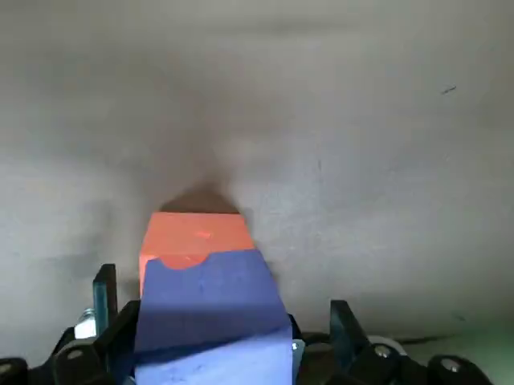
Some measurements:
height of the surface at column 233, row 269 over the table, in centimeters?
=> approximately 7.9 cm
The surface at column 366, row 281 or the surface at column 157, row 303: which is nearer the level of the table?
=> the surface at column 366, row 281
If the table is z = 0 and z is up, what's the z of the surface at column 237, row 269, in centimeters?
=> approximately 7.9 cm
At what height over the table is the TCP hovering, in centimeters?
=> approximately 7.9 cm
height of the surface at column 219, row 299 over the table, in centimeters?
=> approximately 10.1 cm
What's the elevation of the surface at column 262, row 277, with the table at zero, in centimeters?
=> approximately 8.5 cm
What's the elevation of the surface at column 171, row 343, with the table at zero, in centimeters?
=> approximately 12.1 cm
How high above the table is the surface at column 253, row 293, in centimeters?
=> approximately 9.6 cm
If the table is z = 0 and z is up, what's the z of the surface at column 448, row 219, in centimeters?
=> approximately 0.0 cm
